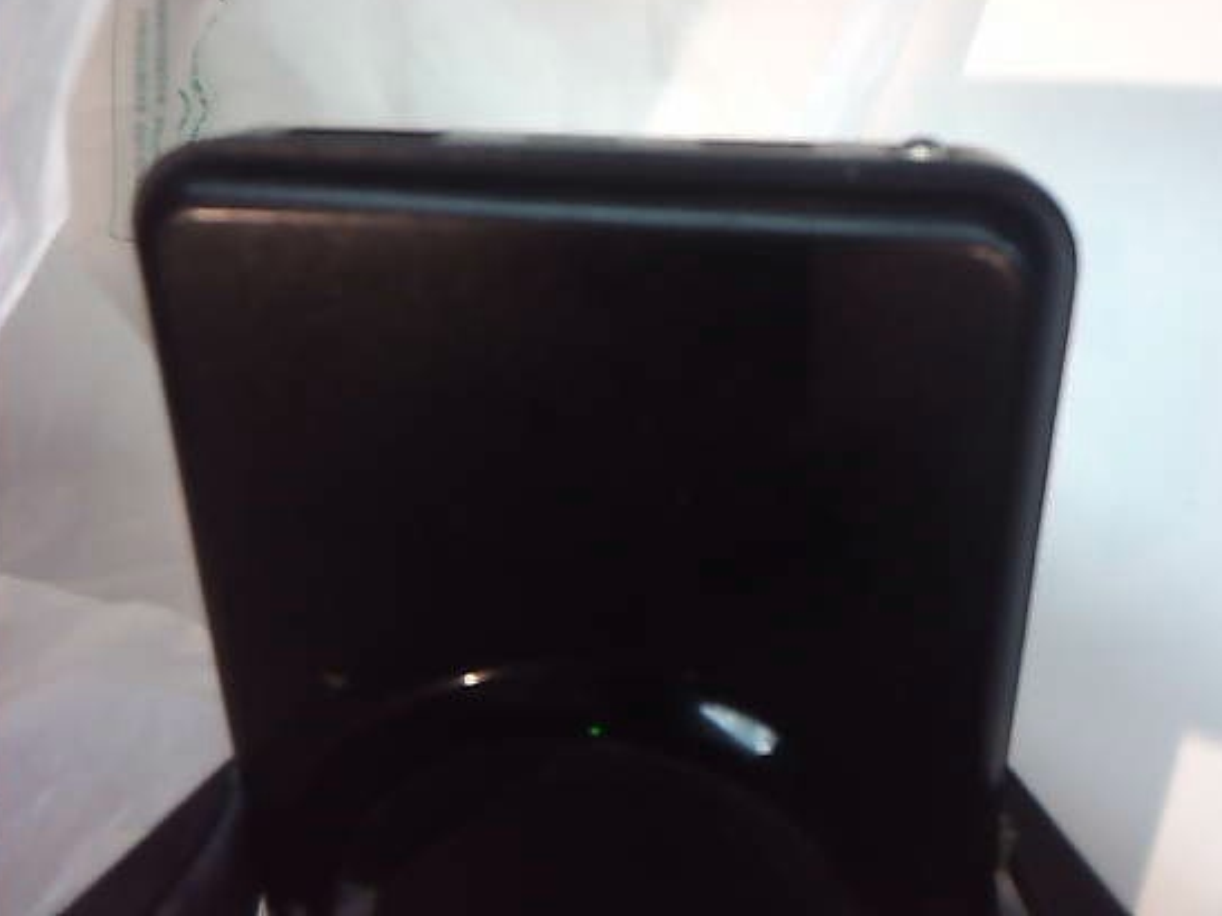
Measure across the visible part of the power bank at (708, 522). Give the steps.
True size ~ 6.7 cm
Endpoints: (191, 522), (1039, 522)
Size in pixels = 1039 - 191 = 848 px
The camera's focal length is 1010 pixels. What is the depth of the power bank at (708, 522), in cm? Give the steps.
Distance = focal length * true size / size in pixels = 1010 * 6.7 / 848 = 8.0 cm
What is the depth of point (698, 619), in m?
0.079
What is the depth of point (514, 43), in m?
0.224
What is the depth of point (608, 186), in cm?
7.2
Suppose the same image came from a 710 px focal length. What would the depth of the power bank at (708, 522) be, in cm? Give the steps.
Distance = focal length * true size / size in pixels = 710 * 6.7 / 848 = 5.6 cm
